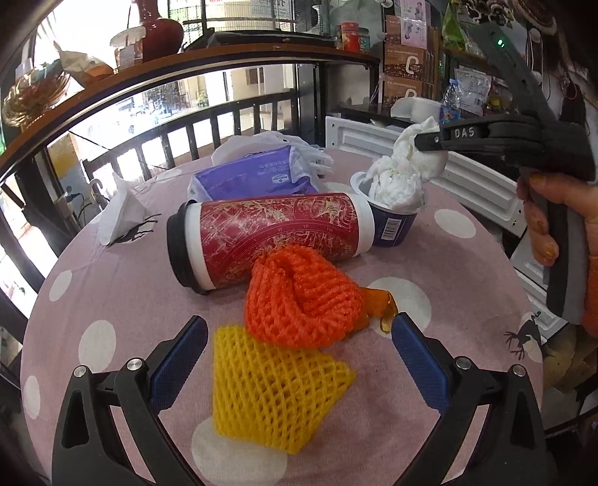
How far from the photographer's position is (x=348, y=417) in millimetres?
130

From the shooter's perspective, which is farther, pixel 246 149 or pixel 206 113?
pixel 206 113

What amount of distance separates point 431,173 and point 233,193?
0.760ft

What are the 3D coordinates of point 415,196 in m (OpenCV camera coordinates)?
(0.114, -0.054, 0.201)

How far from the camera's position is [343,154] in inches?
17.73

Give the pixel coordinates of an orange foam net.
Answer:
(299,295)

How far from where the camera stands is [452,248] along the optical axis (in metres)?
0.244

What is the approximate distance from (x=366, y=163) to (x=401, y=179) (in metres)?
0.230

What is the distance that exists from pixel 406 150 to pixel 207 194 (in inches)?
9.51

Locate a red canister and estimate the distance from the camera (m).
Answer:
(269, 239), 0.180 m

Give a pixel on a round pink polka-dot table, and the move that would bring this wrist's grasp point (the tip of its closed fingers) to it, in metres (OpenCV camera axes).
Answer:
(112, 299), offset (-0.228, 0.024, 0.076)

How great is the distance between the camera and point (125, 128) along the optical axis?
73.0 centimetres

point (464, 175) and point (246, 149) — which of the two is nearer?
point (246, 149)

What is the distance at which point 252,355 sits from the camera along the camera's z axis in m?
0.145

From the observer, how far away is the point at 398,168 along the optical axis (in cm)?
21.6

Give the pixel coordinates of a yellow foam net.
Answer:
(269, 389)

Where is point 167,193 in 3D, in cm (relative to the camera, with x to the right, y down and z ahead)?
(-25.5, -11.0, 37.9)

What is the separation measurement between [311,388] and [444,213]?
30.6cm

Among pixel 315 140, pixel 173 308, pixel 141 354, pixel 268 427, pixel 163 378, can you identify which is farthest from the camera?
pixel 315 140

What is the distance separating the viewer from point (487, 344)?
0.495 ft

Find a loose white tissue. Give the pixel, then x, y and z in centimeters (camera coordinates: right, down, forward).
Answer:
(120, 213), at (-26.9, -5.6, 26.3)

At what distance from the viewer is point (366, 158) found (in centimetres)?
43.8

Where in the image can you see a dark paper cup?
(392,224)
